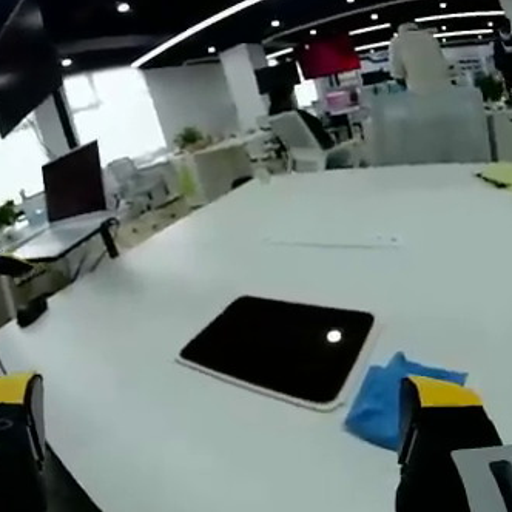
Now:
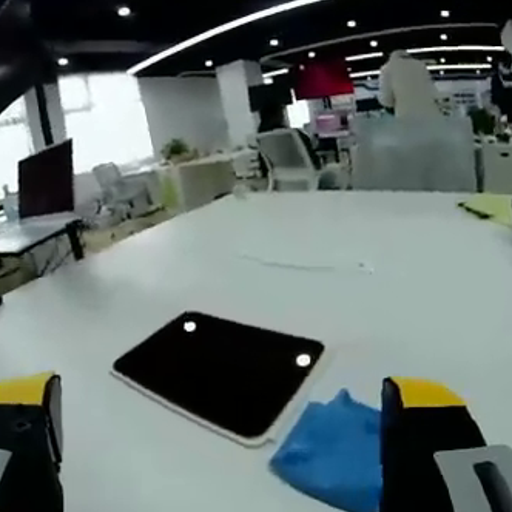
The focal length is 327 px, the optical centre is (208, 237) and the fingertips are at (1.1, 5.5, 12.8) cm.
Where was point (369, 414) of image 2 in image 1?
[424, 372]
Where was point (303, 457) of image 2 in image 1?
[376, 412]
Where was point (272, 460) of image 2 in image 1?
[346, 420]
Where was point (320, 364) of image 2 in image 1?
[372, 333]
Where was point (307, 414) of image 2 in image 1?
[370, 377]
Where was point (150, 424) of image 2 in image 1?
[225, 403]
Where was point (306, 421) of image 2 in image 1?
[369, 384]
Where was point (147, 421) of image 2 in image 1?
[218, 400]
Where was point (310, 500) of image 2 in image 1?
[383, 451]
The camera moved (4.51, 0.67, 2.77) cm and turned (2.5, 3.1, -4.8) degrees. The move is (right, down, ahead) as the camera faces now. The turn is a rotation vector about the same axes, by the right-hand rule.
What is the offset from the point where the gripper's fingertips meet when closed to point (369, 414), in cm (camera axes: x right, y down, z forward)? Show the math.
Same point in image 1: (424, 372)
Lens distortion: too large to triangulate
Estimated depth ≈ 22.5 cm
Right of the camera ≈ 13.7 cm
Down from the camera ≈ 15.1 cm
From the fingertips = (right, down, depth) - fingertips = (13.7, 15.1, 22.5) - (1.1, 5.5, 12.8) = (12.6, 9.6, 9.7) cm
Between the fingers? no
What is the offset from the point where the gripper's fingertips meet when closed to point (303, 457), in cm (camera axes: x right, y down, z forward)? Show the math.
Same point in image 1: (376, 412)
Lens distortion: too large to triangulate
Estimated depth ≈ 21.0 cm
Right of the camera ≈ 7.5 cm
Down from the camera ≈ 17.6 cm
From the fingertips = (right, down, depth) - fingertips = (7.5, 17.6, 21.0) - (1.1, 5.5, 12.8) = (6.4, 12.1, 8.2) cm
Between the fingers? no
